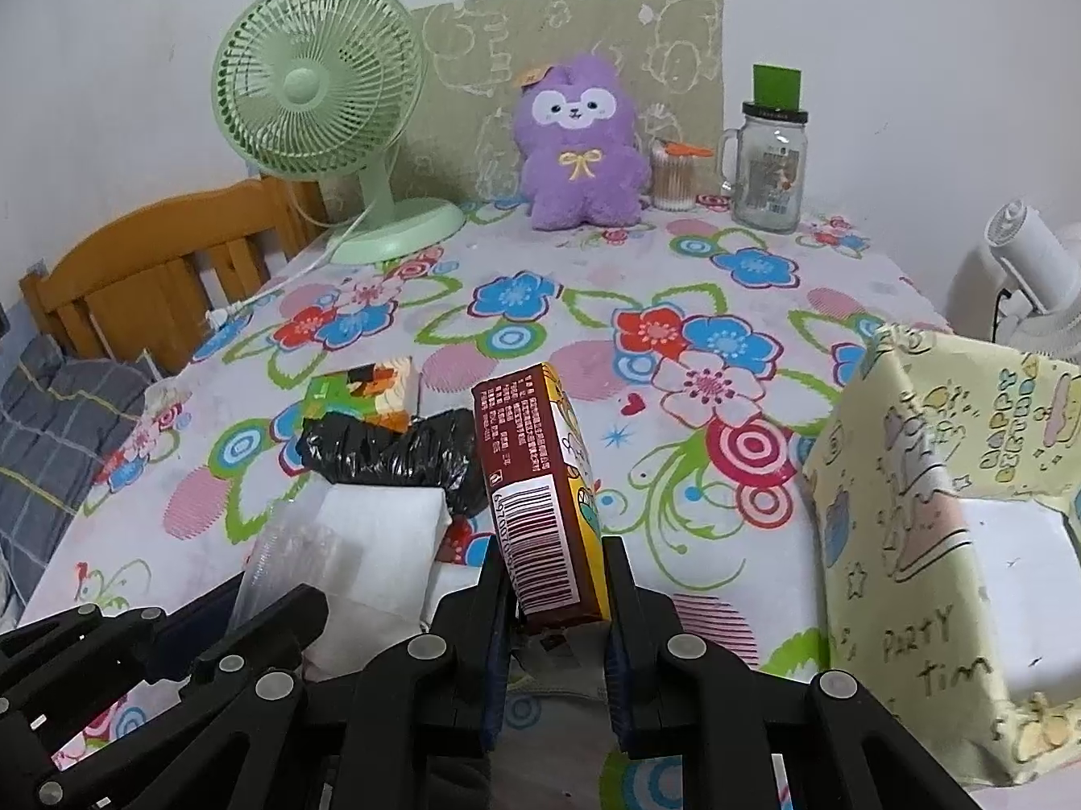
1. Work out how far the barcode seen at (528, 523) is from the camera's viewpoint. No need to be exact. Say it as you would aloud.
ten centimetres
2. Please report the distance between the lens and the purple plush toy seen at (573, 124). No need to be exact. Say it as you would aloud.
forty-five centimetres
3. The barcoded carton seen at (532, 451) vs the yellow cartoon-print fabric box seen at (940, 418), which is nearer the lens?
the barcoded carton
